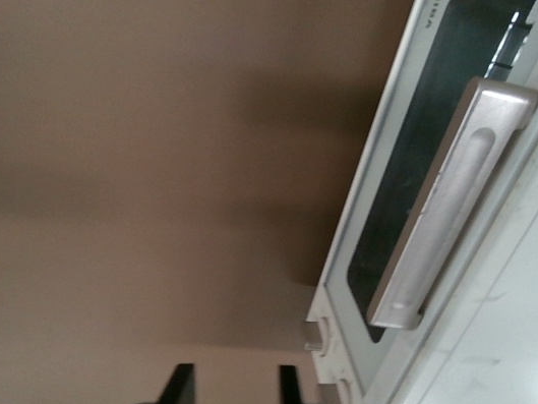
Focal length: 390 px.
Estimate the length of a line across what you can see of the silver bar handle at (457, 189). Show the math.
Real size ~ 13.1 cm
Edges: (394, 327), (507, 83)
Size in pixels = sqrt((507 - 394)**2 + (327 - 83)**2) = 269 px
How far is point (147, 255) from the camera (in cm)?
39.9
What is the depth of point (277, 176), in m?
0.370
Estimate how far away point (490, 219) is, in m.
0.177
